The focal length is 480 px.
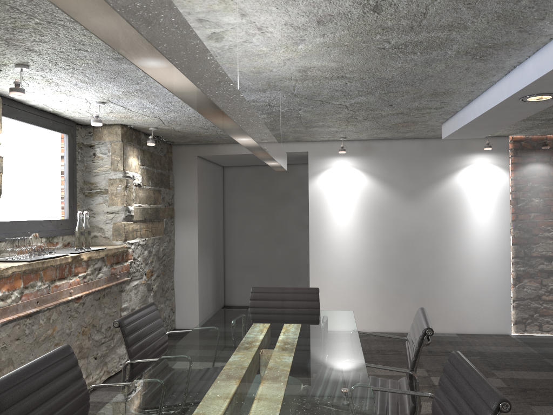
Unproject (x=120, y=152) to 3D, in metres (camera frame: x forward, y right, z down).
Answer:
(4.24, -1.38, -0.49)

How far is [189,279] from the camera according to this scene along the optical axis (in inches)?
220

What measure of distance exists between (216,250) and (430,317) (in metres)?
2.85

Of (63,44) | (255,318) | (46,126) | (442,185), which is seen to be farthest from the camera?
(442,185)

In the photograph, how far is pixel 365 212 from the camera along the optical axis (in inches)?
211

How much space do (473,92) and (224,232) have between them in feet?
14.4

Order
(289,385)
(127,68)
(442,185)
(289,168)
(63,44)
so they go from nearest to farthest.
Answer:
(289,385) → (63,44) → (127,68) → (442,185) → (289,168)

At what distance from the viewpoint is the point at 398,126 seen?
14.9 ft

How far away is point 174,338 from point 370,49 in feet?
12.7

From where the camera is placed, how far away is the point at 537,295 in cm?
452

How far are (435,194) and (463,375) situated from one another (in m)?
3.92

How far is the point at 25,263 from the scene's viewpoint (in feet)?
9.25

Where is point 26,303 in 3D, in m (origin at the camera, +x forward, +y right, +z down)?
(2.81, -1.46, 0.56)

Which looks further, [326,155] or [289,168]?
[289,168]

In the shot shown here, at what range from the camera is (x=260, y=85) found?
299 centimetres

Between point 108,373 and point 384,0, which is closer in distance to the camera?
point 384,0

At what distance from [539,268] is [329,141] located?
8.06 feet

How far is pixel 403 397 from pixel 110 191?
120 inches

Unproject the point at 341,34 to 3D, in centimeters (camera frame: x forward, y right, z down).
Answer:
(215, 29, -77)

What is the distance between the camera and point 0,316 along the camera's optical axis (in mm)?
2587

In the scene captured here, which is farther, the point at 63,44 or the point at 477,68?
the point at 477,68

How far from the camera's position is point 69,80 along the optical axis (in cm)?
285

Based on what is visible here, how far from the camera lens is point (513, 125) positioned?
4.54 m
